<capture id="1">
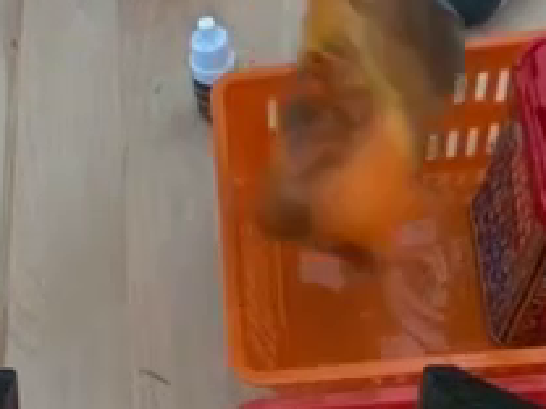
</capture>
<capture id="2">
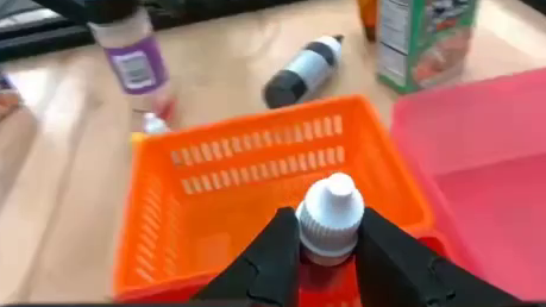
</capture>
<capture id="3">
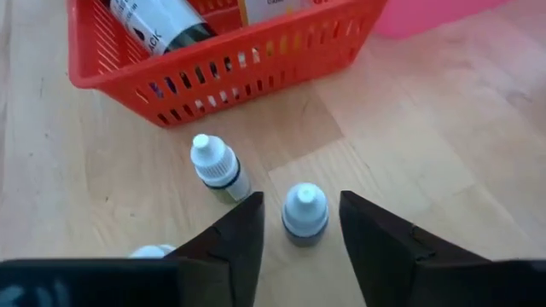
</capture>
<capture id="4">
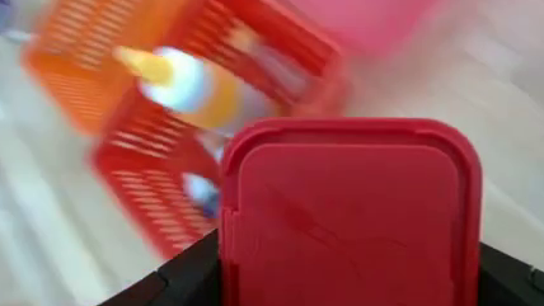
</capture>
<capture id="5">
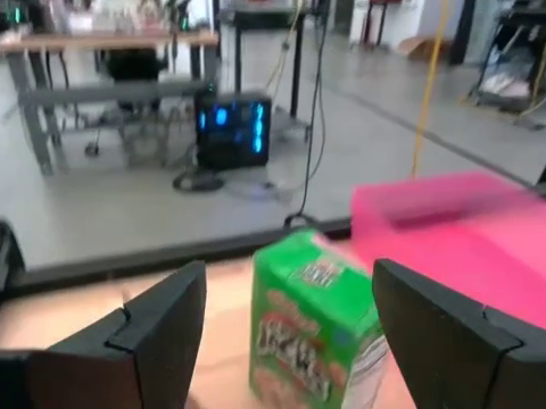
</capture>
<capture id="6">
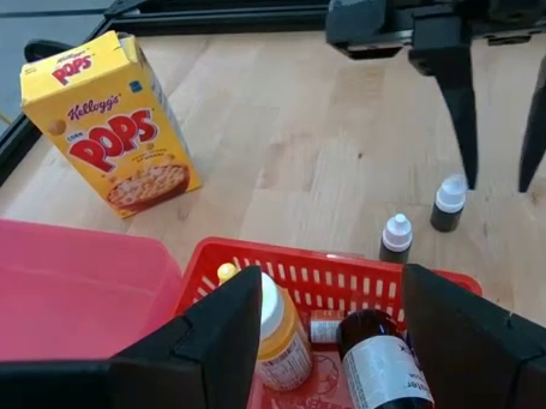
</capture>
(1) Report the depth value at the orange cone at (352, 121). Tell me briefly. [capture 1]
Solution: Approximately 8.9 in.
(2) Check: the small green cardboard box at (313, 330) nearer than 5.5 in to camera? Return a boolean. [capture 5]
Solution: False
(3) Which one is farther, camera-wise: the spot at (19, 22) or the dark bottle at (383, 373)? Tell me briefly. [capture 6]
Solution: The spot at (19, 22) is further away.
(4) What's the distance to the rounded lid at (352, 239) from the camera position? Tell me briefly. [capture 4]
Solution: It's 2.8 in away.
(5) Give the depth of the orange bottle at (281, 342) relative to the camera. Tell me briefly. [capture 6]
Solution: I'd estimate 6.5 in.
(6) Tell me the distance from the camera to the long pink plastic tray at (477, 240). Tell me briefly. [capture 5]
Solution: Its depth is about 17.2 in.
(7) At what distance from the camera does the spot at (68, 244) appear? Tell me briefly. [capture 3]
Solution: Maybe 5.4 in.
